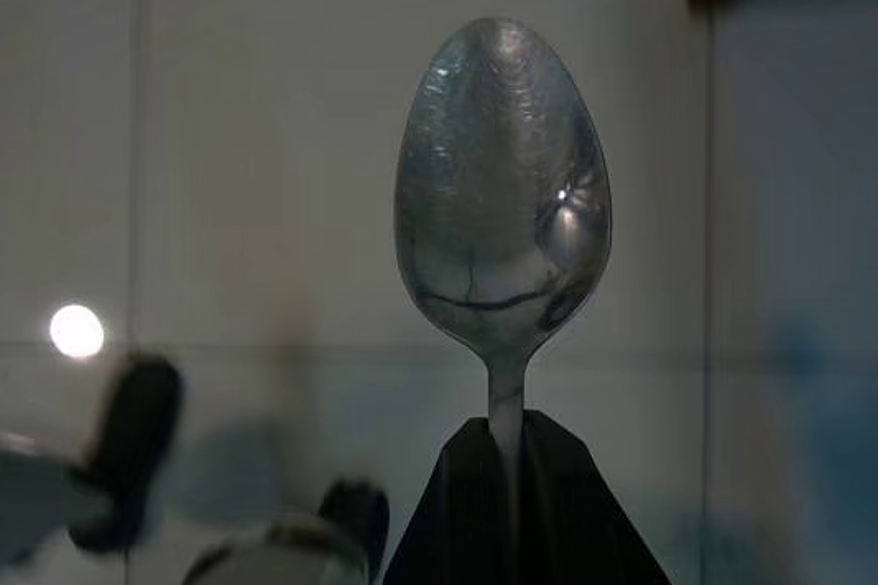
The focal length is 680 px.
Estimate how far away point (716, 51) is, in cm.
68.5
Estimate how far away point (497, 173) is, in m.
0.116
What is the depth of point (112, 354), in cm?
65.8
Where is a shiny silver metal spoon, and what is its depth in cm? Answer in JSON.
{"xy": [503, 202], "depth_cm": 11.7}
